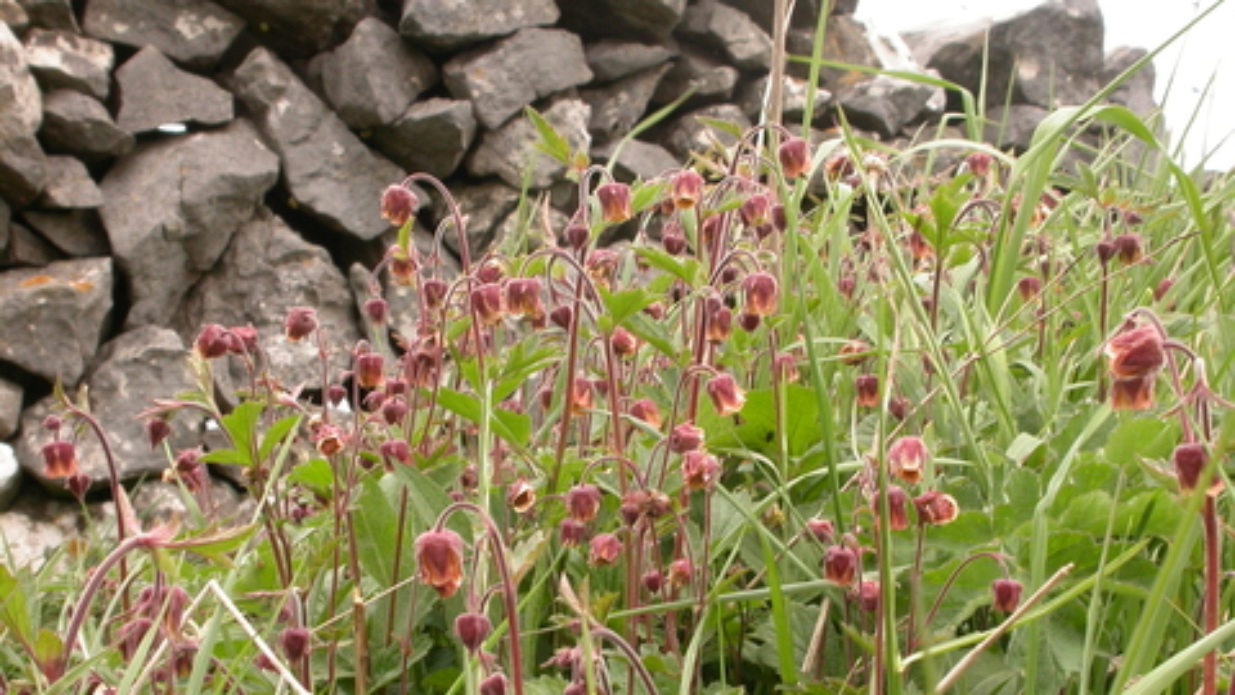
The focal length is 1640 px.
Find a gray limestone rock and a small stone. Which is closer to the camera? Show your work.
Gray limestone rock: pixel (181, 212), depth ≈ 230.1 cm
Small stone: pixel (515, 73), depth ≈ 256.9 cm
Depths: 230.1 < 256.9
Closer to the camera: gray limestone rock
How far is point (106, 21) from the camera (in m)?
2.354
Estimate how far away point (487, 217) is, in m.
2.557
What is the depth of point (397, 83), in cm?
253.0
